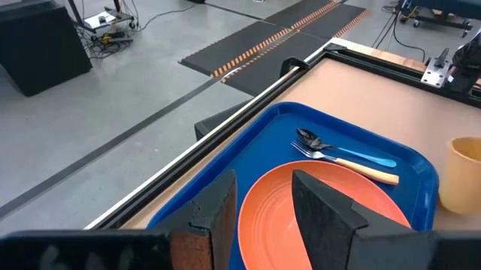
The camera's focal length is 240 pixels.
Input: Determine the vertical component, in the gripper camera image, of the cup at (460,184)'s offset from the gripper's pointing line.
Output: down by 15.2 centimeters
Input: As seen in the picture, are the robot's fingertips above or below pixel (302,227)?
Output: above
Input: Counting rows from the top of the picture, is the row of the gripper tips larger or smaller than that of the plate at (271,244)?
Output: smaller
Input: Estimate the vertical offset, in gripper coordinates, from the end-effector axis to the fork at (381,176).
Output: down by 17.1 centimeters
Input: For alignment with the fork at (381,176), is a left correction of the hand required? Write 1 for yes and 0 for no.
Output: 0
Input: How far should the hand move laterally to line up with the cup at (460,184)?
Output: right by 34.3 centimeters
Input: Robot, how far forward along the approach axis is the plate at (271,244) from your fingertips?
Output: 19.6 centimeters
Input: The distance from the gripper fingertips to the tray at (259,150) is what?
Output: 41.7 centimeters
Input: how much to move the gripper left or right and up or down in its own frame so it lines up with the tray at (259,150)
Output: right by 2.5 centimeters, down by 15.1 centimeters
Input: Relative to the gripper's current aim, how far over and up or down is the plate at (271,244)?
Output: right by 3.3 centimeters, down by 22.6 centimeters
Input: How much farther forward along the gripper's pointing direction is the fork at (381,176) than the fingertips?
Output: 30.9 centimeters
